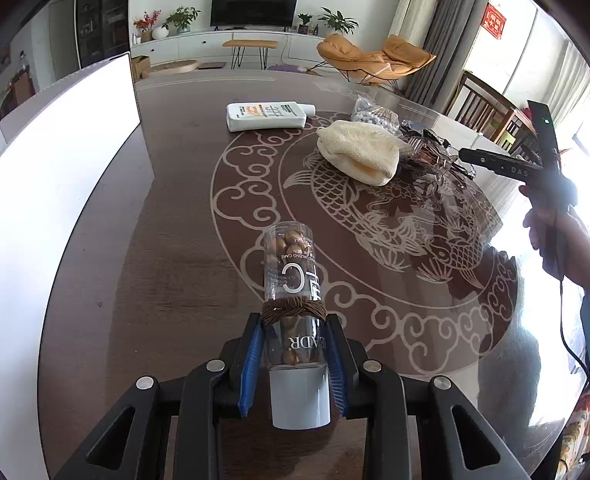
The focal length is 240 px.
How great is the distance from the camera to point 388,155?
188 millimetres

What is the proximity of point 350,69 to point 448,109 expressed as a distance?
1.248 metres

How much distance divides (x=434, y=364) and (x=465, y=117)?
252.6cm

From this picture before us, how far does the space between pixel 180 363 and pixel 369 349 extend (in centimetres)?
11.0

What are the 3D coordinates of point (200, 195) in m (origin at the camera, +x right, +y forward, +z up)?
(-0.074, 0.174, 0.036)

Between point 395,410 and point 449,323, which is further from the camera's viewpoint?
point 449,323

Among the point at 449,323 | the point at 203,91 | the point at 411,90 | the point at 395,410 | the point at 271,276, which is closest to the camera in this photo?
the point at 395,410

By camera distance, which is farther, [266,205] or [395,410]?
[266,205]

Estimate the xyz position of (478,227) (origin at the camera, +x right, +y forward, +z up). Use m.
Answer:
(0.217, 0.221, 0.020)

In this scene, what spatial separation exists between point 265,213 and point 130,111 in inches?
8.56

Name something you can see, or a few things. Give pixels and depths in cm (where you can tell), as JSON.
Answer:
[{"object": "cream knit pouch", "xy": [359, 152], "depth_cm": 18.2}, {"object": "white sunscreen bottle", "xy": [268, 116], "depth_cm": 23.3}, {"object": "white container", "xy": [57, 209]}, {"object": "clear capsule bottle", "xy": [293, 286]}]

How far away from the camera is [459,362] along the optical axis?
5.03 inches

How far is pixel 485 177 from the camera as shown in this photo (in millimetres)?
317

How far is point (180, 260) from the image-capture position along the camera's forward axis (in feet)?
0.460

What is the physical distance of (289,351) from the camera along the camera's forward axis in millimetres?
97

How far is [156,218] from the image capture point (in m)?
0.156

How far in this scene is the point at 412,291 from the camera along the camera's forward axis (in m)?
0.156

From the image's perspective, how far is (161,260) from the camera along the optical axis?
0.138m
